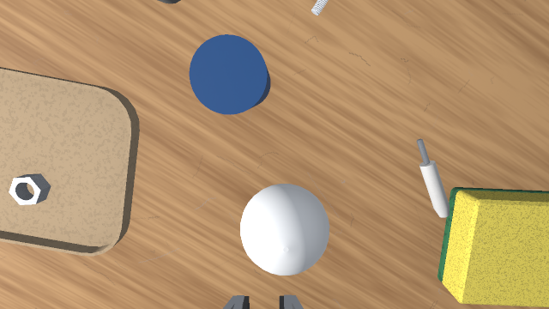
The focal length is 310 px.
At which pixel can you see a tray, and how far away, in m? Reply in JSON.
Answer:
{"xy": [69, 160], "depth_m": 0.218}

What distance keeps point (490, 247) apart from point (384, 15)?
0.538ft

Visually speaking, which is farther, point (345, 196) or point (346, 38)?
point (345, 196)

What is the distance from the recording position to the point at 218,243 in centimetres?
23.2

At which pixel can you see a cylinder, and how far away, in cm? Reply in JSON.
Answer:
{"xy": [229, 75], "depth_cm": 13.1}

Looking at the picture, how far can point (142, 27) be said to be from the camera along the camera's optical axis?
0.204 meters

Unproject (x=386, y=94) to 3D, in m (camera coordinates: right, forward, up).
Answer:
(0.076, 0.211, 0.040)

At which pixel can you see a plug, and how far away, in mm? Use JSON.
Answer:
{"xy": [433, 182], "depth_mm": 212}

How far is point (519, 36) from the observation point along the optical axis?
7.99 inches

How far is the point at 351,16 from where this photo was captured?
202mm

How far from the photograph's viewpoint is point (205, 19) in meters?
0.203

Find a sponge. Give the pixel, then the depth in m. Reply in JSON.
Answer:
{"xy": [497, 247], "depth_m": 0.199}

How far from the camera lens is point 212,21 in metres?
0.203

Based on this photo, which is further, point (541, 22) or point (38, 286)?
point (38, 286)

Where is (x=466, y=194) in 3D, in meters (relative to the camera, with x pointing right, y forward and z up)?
(0.128, 0.207, -0.027)

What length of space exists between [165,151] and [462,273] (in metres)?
0.217

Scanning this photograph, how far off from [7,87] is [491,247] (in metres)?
0.336

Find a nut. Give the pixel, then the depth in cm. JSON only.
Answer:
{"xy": [24, 192], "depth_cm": 21.8}

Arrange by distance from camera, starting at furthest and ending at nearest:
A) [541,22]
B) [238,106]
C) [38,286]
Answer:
[38,286]
[541,22]
[238,106]

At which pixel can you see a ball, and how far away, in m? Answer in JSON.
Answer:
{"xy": [285, 229], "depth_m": 0.171}

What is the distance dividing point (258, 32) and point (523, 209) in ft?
0.663

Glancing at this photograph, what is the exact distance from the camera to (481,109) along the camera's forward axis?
212mm

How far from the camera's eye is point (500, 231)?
0.646ft
